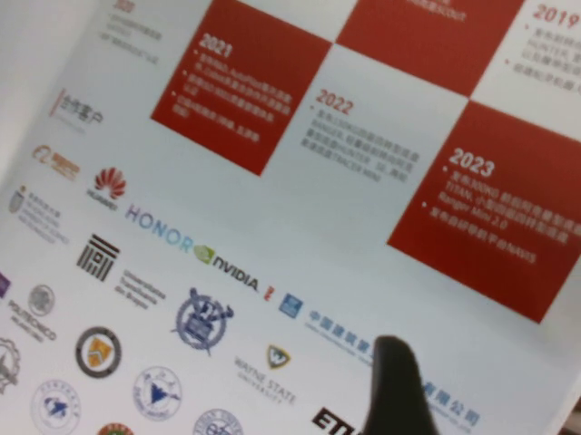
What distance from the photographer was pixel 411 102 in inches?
7.10

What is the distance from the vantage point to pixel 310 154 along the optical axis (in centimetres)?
19.0

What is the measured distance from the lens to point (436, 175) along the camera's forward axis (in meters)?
0.17

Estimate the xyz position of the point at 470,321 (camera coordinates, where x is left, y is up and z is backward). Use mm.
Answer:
(-54, -27, -165)

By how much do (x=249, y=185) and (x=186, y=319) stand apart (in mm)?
53

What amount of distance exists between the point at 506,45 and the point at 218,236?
0.11 meters

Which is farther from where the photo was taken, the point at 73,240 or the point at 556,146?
the point at 73,240

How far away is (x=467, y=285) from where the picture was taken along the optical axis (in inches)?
6.54

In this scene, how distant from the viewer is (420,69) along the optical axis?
18.1 cm

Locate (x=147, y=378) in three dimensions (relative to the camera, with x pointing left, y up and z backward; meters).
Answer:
(0.051, -0.054, -0.200)

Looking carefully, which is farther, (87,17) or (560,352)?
(87,17)

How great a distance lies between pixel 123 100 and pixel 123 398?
114 mm

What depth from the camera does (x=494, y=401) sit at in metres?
0.16

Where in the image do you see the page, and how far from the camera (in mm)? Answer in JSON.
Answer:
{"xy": [300, 200], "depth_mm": 189}

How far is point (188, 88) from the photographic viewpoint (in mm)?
209

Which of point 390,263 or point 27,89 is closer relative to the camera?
point 390,263

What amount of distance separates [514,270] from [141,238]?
130 millimetres

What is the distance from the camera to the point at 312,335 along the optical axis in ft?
0.60
